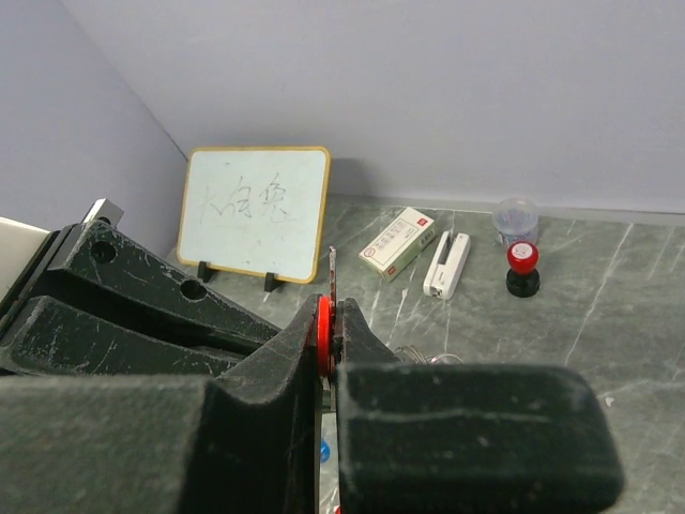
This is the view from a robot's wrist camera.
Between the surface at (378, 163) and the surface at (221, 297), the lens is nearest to the surface at (221, 297).
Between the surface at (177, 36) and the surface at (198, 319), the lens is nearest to the surface at (198, 319).
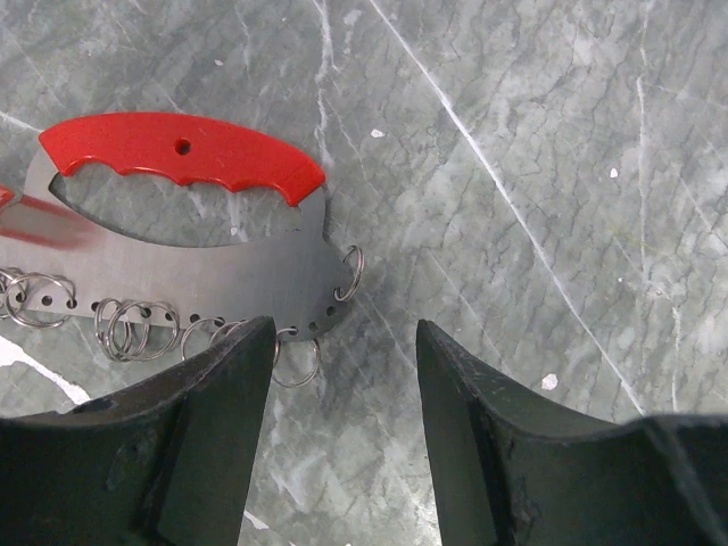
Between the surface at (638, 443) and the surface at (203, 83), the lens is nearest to the surface at (638, 443).
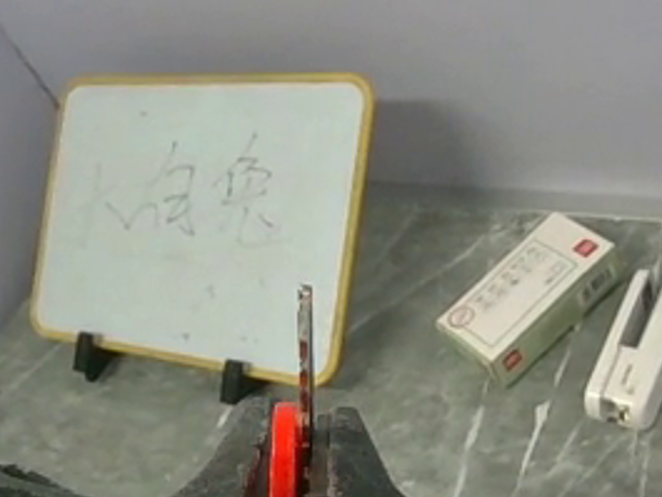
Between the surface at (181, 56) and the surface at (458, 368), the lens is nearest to the surface at (458, 368).
